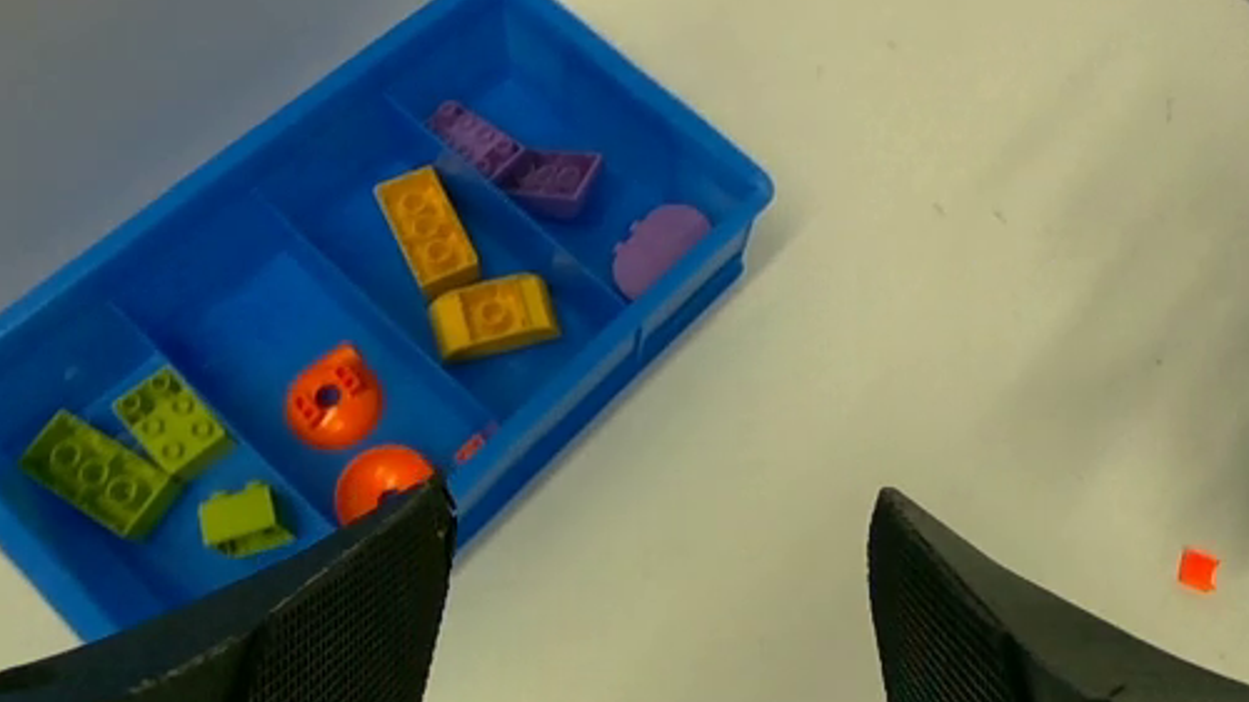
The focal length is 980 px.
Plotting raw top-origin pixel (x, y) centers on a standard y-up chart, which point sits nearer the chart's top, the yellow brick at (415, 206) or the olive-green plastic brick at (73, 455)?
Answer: the olive-green plastic brick
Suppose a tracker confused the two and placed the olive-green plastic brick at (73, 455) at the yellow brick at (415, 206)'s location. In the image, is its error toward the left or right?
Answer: right
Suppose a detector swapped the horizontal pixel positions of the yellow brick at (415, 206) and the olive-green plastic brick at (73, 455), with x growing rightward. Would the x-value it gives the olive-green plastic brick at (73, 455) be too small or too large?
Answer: too large
